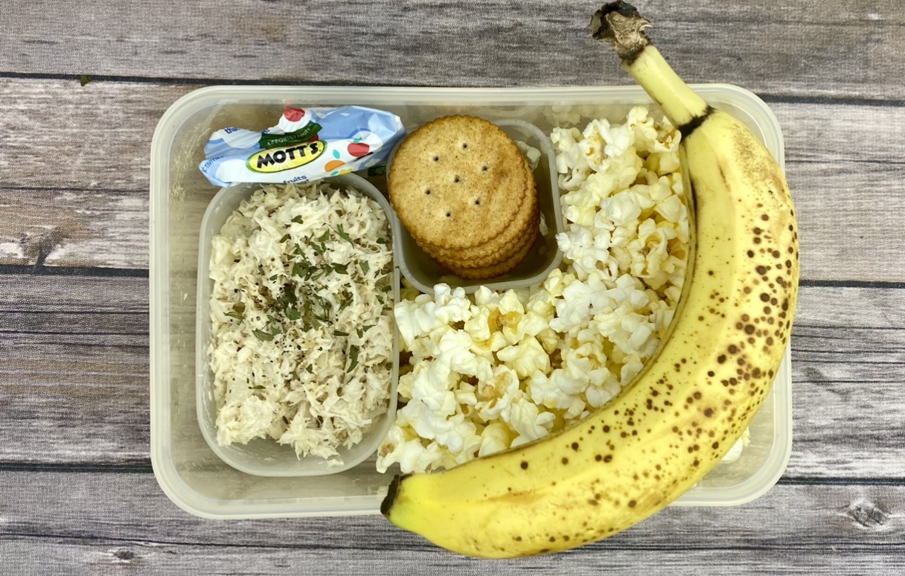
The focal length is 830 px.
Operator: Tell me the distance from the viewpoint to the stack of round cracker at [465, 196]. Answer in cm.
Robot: 28.2 cm
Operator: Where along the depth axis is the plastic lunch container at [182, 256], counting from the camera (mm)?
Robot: 299 mm
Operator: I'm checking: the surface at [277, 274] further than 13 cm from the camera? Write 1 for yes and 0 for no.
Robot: 1
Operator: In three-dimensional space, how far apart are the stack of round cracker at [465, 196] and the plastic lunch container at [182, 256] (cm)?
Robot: 10.5 cm
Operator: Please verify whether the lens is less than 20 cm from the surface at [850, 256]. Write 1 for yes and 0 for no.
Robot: 0
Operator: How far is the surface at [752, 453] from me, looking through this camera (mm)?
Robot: 297 mm
